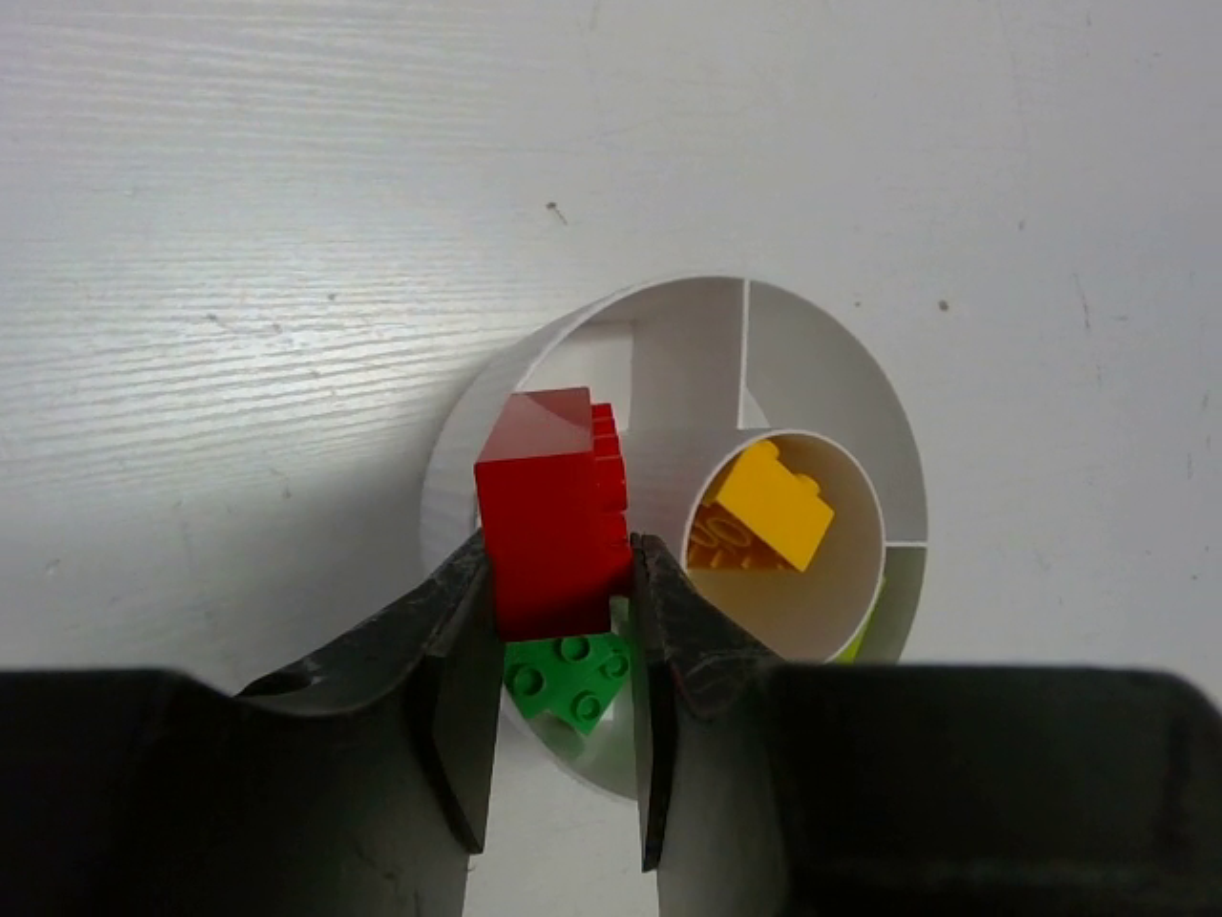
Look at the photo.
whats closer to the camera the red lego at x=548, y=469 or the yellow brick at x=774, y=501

The red lego

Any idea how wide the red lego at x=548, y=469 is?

2.6 centimeters

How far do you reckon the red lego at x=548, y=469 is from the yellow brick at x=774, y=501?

7.8 centimeters

